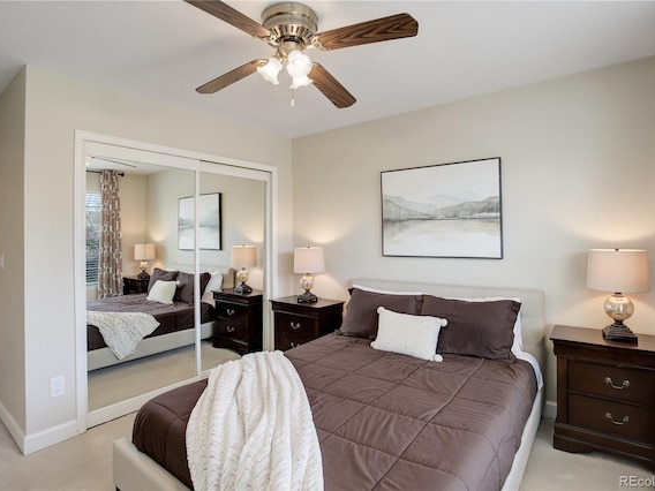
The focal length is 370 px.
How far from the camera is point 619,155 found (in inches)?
101

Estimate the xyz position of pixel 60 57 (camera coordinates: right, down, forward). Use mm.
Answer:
(-1700, -1201, 2361)

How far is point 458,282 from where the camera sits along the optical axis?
10.6 ft

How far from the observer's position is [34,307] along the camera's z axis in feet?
8.09

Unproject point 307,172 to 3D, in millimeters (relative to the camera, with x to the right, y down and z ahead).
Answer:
(-231, -839, 4264)

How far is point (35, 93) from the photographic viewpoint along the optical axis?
2.47 meters

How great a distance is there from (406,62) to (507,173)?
1.22 metres

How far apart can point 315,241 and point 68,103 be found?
8.24ft

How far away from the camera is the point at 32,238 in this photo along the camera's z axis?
247cm

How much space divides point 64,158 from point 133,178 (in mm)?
526

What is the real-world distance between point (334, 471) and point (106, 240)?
256cm

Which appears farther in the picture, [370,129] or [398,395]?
[370,129]

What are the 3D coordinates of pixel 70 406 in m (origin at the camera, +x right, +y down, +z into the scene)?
(-1.83, 1.15, 2.64)

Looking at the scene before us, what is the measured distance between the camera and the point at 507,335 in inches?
99.1

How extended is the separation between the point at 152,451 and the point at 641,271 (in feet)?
9.42

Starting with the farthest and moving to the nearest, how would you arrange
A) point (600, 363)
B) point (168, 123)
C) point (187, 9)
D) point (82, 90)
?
point (168, 123) → point (82, 90) → point (600, 363) → point (187, 9)

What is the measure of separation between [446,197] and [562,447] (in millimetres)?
1969

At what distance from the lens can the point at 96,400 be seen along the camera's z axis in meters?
2.83

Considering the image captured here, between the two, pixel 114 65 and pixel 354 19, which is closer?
pixel 354 19

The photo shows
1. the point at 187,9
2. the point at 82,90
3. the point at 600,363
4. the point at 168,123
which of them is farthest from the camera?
the point at 168,123

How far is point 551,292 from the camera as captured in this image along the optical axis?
9.24 ft

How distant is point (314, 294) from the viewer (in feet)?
13.8

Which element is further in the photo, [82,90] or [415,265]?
[415,265]
